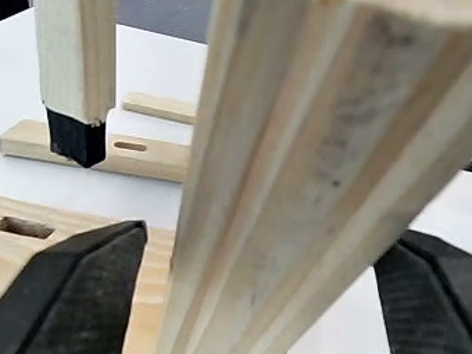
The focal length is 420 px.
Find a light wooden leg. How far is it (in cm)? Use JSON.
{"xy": [364, 74], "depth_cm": 5.8}
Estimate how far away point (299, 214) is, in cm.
7.2
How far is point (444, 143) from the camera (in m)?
0.06
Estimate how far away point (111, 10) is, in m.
0.18
